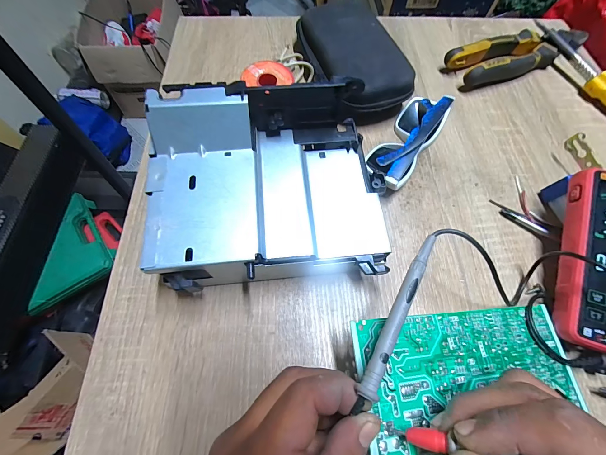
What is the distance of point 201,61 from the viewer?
1.209 ft

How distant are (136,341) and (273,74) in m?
0.273

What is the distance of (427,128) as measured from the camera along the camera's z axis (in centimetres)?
27.8

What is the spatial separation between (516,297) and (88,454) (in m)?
0.352

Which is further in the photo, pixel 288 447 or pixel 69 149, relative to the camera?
pixel 69 149

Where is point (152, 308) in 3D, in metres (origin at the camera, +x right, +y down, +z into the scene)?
(-0.126, 0.068, 0.235)

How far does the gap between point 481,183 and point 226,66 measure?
342mm

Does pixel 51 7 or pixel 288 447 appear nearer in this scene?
pixel 288 447

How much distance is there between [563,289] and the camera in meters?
0.231

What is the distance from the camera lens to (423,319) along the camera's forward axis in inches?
8.09

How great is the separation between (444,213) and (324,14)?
27.9cm

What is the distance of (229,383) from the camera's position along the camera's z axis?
214mm

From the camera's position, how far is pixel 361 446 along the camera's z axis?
0.151 metres

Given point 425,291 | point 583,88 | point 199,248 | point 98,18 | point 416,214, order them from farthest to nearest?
point 98,18 → point 583,88 → point 416,214 → point 425,291 → point 199,248

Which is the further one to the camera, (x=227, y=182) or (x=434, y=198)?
(x=434, y=198)

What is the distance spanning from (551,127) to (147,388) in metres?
0.500

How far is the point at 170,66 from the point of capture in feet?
1.154

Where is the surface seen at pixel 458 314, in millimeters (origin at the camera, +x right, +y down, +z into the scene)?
(119, 67, 214)

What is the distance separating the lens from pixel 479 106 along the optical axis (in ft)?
1.153

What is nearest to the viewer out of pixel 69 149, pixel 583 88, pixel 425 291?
pixel 425 291

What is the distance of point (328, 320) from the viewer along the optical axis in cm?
23.8

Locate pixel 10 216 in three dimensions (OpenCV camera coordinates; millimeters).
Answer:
(-629, -23, 604)

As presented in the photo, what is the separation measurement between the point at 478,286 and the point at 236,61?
39.0cm
